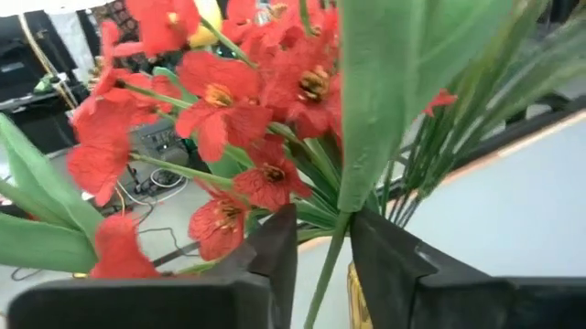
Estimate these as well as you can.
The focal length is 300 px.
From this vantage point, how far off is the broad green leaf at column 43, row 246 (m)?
About 0.112 meters

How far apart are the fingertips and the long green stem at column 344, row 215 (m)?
About 0.013 meters

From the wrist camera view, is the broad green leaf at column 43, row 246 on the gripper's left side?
Yes

